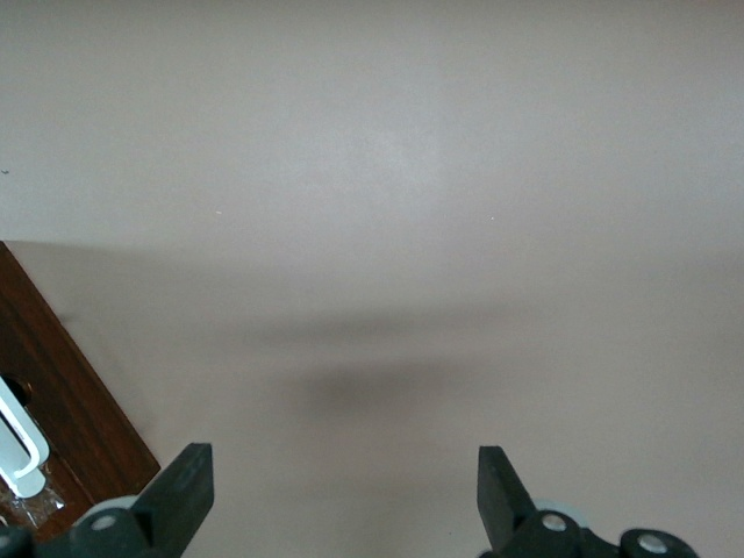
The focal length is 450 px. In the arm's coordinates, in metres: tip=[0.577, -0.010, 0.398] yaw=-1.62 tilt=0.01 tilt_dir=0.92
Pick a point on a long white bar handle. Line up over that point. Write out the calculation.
Long white bar handle: pixel (21, 459)
Where the gripper would land: (366, 275)
Error right in the picture ≈ -0.320 m
Error up in the picture ≈ -0.145 m
Picture right, in the arm's axes = (cos(yaw), sin(yaw)) = (cos(-1.62), sin(-1.62)) = (-0.049, -0.999)
Picture up, in the arm's axes = (-sin(yaw), cos(yaw)) = (0.999, -0.049)
Move = error right * picture right + error up * picture up = -0.320 * (-0.049, -0.999) + (-0.145) * (0.999, -0.049) = (-0.129, 0.327) m
Goal = tip + move = (0.577, -0.010) + (-0.129, 0.327) = (0.448, 0.317) m
Distance to move = sqrt((-0.129)^2 + 0.327^2) = 0.352 m
Lined up before the move (within 0.02 m)? 0.352 >= 0.02, so no
